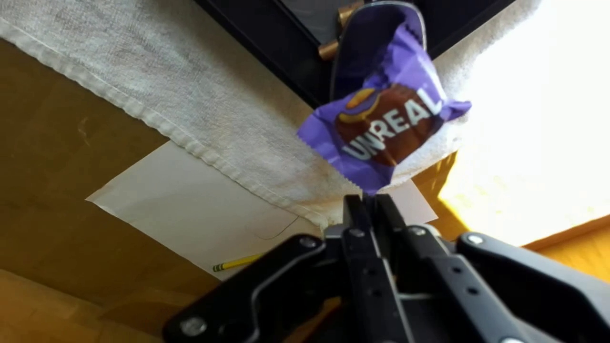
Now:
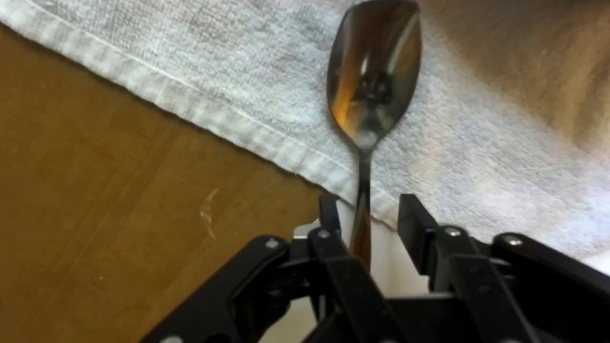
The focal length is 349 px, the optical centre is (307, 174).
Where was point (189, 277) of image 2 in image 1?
[75, 166]
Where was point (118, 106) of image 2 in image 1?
[13, 55]
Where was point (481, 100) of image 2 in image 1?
[251, 101]
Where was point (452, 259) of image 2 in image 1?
on the gripper
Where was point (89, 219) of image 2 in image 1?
out of view
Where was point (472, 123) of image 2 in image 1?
[248, 112]
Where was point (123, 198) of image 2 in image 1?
[23, 110]
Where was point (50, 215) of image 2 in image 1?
out of view
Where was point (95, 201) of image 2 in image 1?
[2, 108]
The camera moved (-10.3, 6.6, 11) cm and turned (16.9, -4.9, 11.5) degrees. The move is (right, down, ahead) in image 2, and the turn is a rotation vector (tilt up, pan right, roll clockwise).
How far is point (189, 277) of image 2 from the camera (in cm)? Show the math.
Same point in image 1: (75, 166)
Lens distortion: small
With the camera's turn undone = (75, 166) rotated by (-16.9, 4.9, -11.5) degrees = (118, 313)
Shift in x = 118 - 189 = -71 px
Pixels from centre = 118 - 307 = -189 px
Depth = (focal length * move right - pixels from centre * move ahead) / shift = (349 * (-10.3) - (-189) * 11) / (-71) = (-3594.7 - (-2079)) / (-71) = -1515.7 / (-71) = 21.3 cm
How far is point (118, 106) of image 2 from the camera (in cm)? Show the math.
Same point in image 1: (13, 55)
Lens distortion: small
With the camera's turn undone = (13, 55) rotated by (-16.9, 4.9, -11.5) degrees = (62, 217)
Shift in y = 217 - 106 = 111 px
Pixels from centre = 217 - 174 = 43 px
Depth = (focal length * move down - pixels from centre * move ahead) / shift = (349 * 6.6 - 43 * 11) / 111 = (2303.4 - 473) / 111 = 1830.4 / 111 = 16.5 cm
